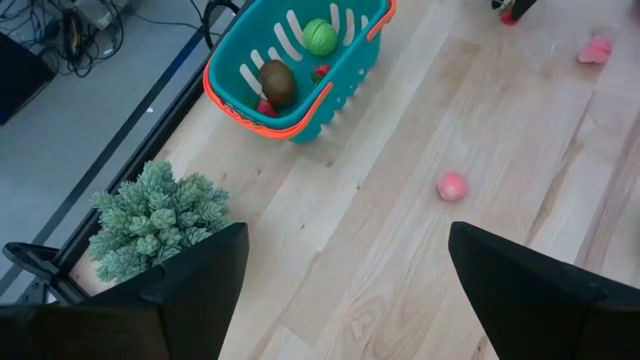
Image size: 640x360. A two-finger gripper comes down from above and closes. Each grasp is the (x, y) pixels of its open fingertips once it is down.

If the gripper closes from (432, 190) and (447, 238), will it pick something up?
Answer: No

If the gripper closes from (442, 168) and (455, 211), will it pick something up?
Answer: Yes

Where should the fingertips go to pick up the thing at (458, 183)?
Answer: [[429, 179], [473, 198]]

